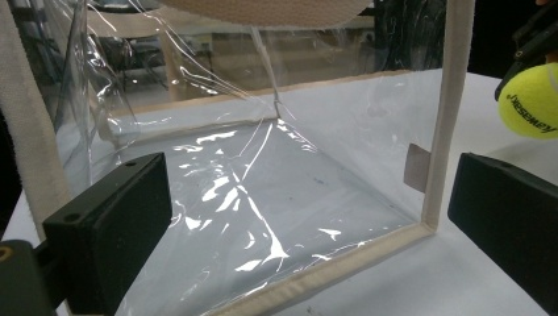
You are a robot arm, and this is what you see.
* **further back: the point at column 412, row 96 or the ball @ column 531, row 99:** The ball @ column 531, row 99
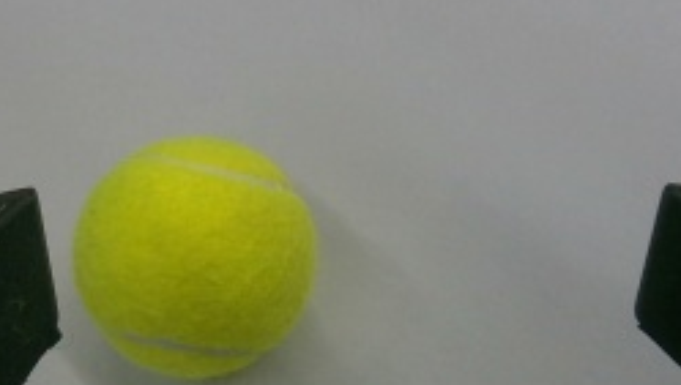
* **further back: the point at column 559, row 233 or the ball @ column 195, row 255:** The point at column 559, row 233
